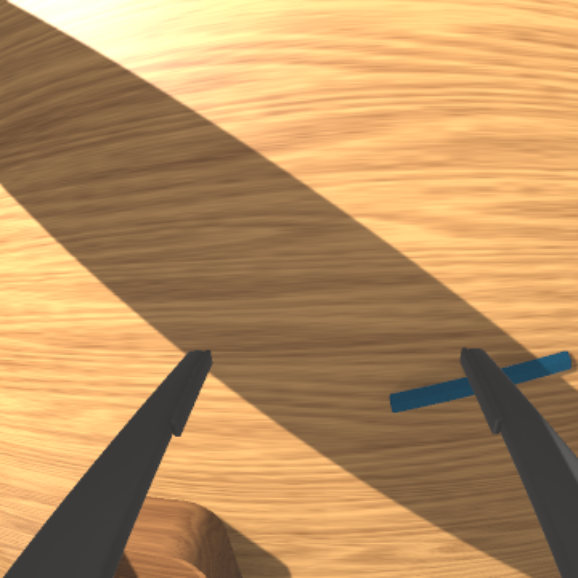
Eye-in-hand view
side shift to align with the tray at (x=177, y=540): Left: 7.7 cm.
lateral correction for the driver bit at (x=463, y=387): Right.
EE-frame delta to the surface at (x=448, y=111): Right: 4.0 cm / up: 7.7 cm / forward: 3.8 cm.
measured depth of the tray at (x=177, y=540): 18.5 cm.
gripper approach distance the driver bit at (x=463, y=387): 2.3 cm.
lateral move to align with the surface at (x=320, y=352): Left: 0.6 cm.
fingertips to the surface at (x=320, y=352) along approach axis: 3.4 cm.
